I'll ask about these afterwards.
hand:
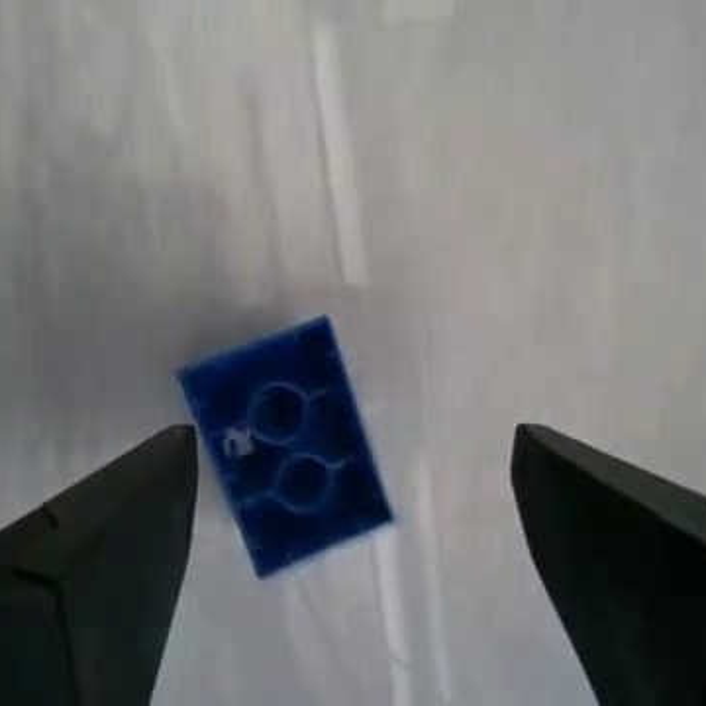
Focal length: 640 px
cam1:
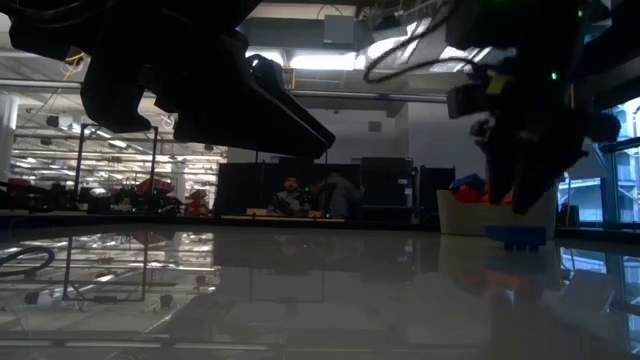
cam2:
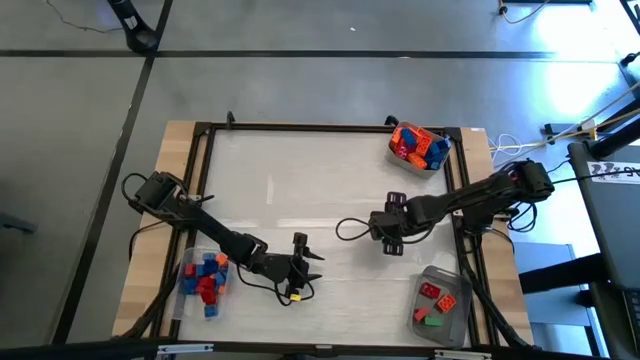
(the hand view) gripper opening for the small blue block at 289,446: 33 mm
